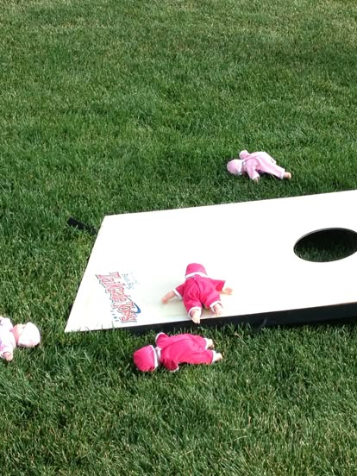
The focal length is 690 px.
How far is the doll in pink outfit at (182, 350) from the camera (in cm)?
302.5
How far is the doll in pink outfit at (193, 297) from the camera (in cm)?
319.9
